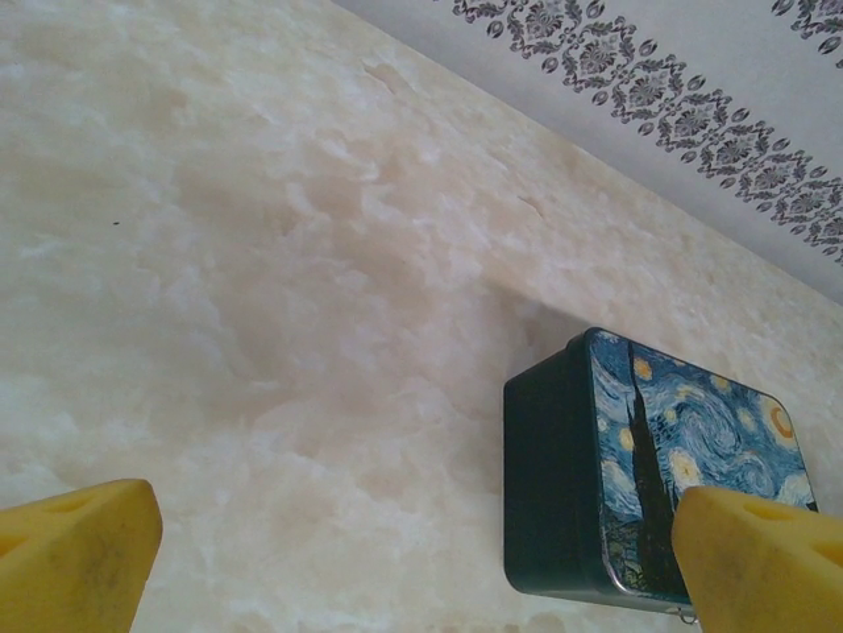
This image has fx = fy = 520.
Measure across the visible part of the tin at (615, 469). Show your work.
Real size ≈ 18.7 cm
Edges: (504, 450), (816, 505)
Size in pixels = √((816 - 504)² + (505 - 450)²) = 317 px
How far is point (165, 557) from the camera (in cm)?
20.3
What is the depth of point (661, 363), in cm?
29.0
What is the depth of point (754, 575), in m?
0.074
